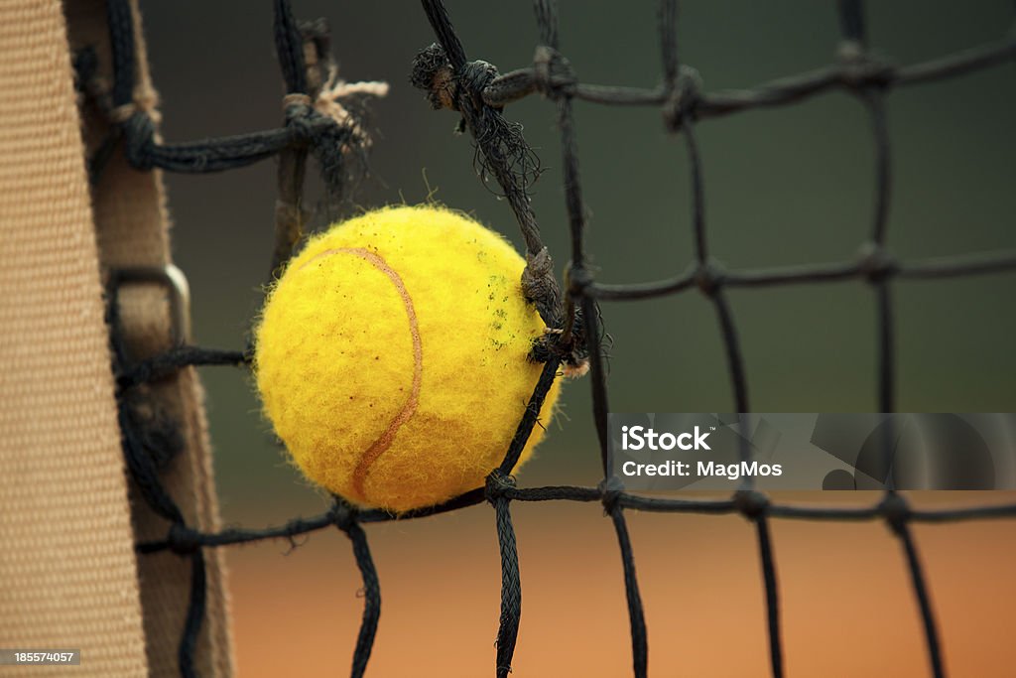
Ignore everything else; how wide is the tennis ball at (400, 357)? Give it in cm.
6.6 centimeters
